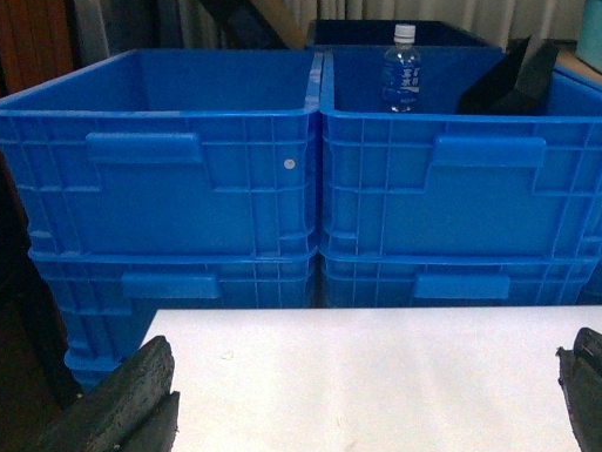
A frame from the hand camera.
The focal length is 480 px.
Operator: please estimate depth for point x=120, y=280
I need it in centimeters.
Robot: 52.4 centimeters or so.
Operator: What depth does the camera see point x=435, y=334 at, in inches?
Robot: Approximately 18.5 inches.
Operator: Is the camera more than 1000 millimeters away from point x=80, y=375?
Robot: no
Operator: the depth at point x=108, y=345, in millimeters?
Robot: Depth: 577 millimeters.
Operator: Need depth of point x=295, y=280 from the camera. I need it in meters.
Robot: 0.517 meters or so.
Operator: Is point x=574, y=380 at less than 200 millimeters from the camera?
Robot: yes
